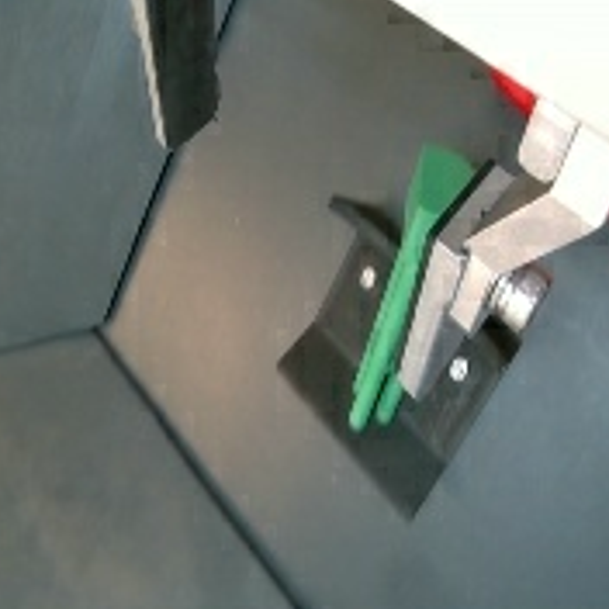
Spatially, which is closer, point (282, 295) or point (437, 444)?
point (437, 444)

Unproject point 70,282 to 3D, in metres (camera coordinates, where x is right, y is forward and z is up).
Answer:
(-0.213, 0.479, 0.015)

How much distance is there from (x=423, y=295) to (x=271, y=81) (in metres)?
0.327

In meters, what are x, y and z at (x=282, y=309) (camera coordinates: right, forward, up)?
(-0.018, 0.421, -0.003)

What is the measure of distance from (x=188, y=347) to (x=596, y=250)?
0.307 meters

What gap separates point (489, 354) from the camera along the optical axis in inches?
11.41

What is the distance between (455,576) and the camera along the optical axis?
370mm

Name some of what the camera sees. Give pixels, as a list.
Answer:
- fixture (389,354)

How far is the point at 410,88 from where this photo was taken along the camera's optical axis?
371 millimetres

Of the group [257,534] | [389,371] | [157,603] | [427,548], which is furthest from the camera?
[257,534]

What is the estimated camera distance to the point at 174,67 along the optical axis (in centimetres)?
14.9

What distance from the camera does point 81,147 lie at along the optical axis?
0.439m

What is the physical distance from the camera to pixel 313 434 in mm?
413

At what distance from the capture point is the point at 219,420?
45.1cm

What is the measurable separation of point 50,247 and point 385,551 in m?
0.340

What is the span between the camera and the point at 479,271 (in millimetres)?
108

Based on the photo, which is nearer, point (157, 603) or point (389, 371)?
point (389, 371)

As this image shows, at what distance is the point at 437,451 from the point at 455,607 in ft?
0.273
